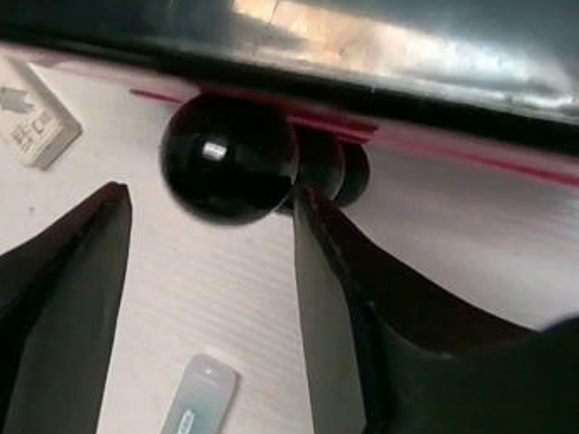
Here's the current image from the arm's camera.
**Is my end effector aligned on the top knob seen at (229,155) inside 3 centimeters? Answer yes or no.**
Yes

